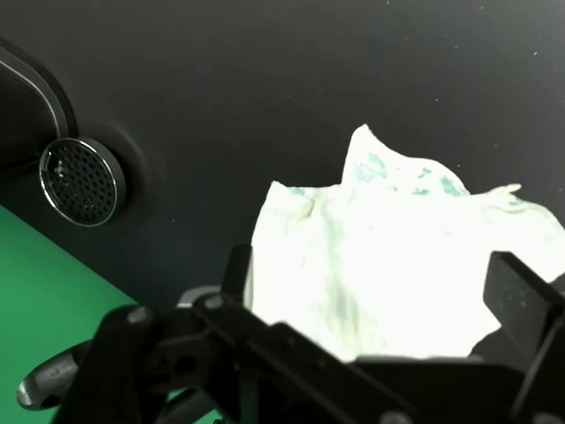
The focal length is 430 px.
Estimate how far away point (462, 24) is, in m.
0.321
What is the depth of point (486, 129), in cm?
34.2
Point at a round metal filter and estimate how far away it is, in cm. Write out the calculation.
Location: (83, 181)
Opposite edges: (48, 146), (114, 212)
Span in pixels = sqrt((114 - 48)^2 + (212 - 146)^2) = 93 px
Real span: about 9.0 cm
Distance from the camera = focal length * real span / span in pixels = 430 * 9.0 / 93 = 41.6 cm
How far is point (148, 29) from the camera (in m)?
0.387
